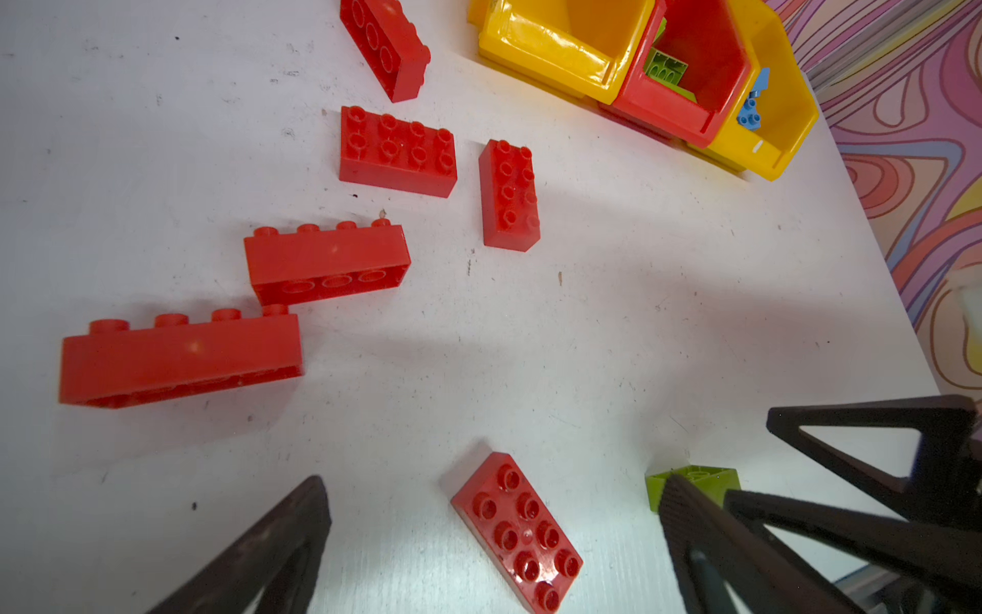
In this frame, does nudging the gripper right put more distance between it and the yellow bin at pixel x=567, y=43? no
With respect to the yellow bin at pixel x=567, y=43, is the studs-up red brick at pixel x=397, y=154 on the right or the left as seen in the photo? left
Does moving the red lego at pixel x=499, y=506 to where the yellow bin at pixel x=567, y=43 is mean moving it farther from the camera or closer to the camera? farther
